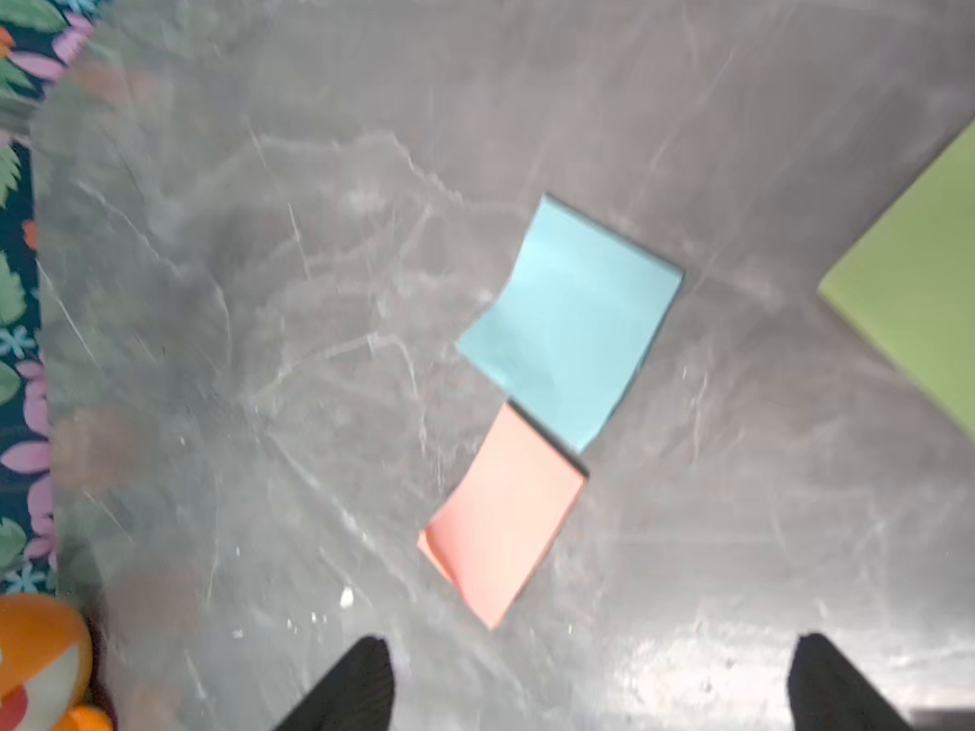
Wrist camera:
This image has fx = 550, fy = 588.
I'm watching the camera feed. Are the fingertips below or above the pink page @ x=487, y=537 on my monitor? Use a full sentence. The fingertips appear below the pink page @ x=487, y=537 in the frame.
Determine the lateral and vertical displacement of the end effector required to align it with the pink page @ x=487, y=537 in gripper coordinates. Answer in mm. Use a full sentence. The alignment correction needed for the pink page @ x=487, y=537 in the gripper's own frame is 41 millimetres to the left and 101 millimetres down.
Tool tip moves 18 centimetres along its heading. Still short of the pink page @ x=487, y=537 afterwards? No.
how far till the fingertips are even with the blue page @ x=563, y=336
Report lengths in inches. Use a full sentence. To be level with the blue page @ x=563, y=336, the gripper must still advance 6.0 inches.
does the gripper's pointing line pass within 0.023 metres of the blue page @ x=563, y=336 Yes.
